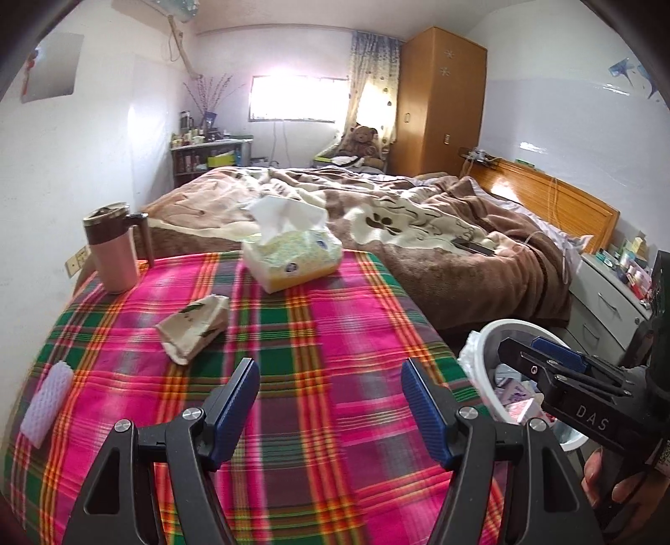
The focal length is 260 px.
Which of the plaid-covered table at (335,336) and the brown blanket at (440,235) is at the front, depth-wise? The plaid-covered table
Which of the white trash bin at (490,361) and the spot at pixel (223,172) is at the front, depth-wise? The white trash bin at (490,361)
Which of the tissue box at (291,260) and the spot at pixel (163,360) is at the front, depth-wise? The spot at pixel (163,360)
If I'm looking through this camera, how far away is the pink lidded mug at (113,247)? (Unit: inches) About 11.0 in
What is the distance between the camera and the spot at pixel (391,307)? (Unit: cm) About 35.2 cm
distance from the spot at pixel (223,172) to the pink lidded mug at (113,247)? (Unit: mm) About 1235 mm
